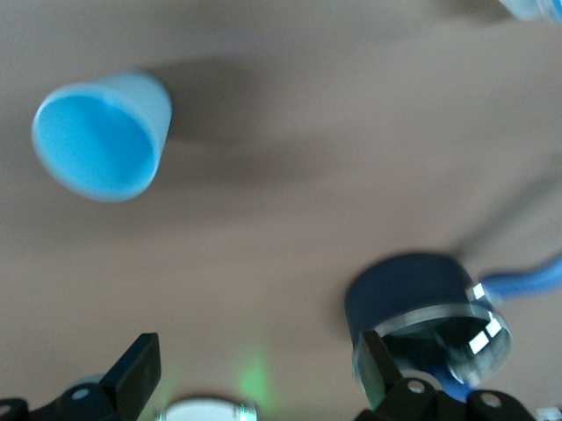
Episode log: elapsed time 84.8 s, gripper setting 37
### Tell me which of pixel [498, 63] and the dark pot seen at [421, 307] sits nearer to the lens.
pixel [498, 63]

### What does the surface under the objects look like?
It is a plain, smooth-looking, greyish-beige surface.

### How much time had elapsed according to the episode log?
The elapsed time was 84.8 s.

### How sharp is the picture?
Soft and slightly blurry

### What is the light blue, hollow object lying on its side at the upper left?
A cup

